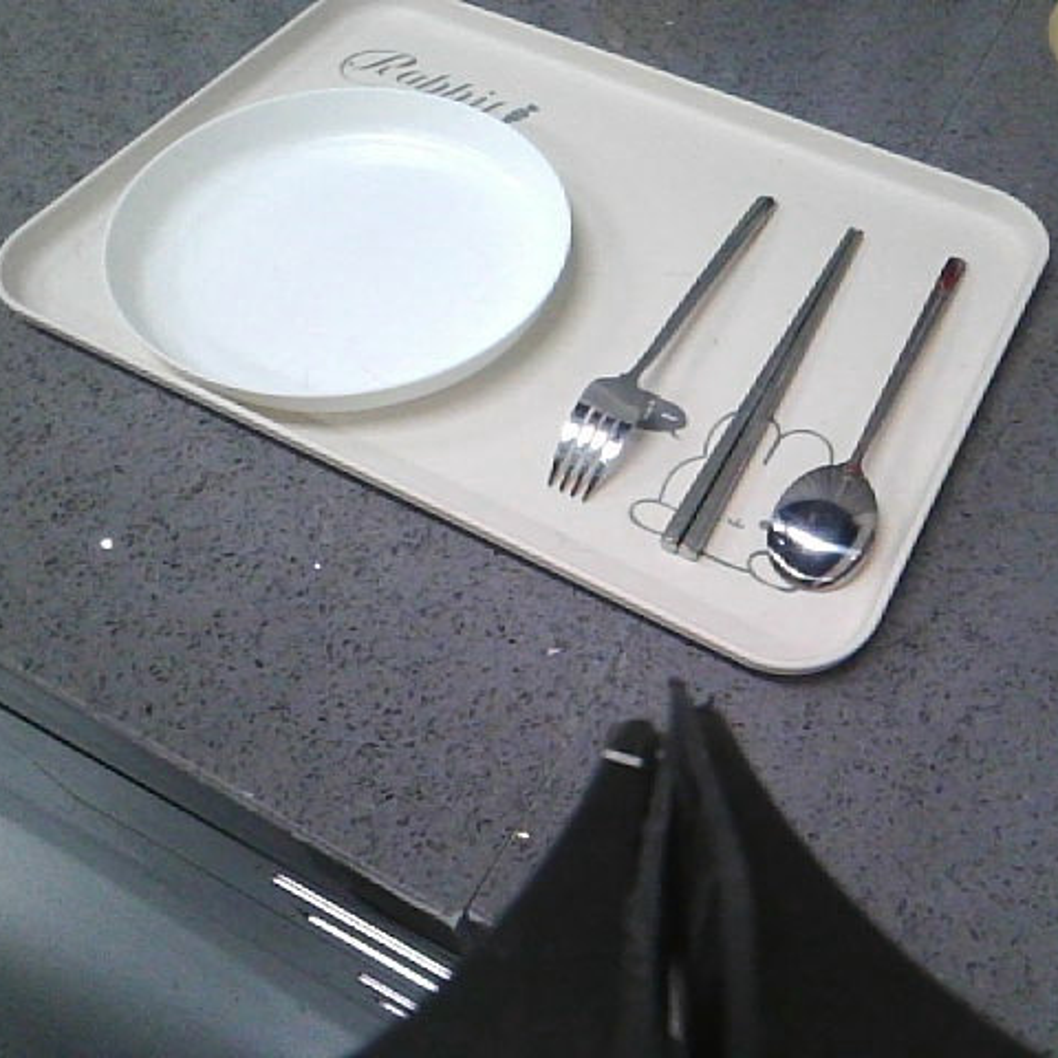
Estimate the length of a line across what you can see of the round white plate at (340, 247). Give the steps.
Physical size: about 18.4 cm
Opposite edges: (106, 249), (567, 249)
Size in pixels = 567 - 106 = 461 px
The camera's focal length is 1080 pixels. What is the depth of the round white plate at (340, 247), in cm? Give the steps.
Depth = focal length * physical size / size in pixels = 1080 * 18.4 / 461 = 43.1 cm
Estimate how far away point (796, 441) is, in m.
0.415
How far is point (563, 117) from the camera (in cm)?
52.0
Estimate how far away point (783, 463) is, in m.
0.409
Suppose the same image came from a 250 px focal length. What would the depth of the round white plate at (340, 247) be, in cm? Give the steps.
Depth = focal length * physical size / size in pixels = 250 * 18.4 / 461 = 10.0 cm
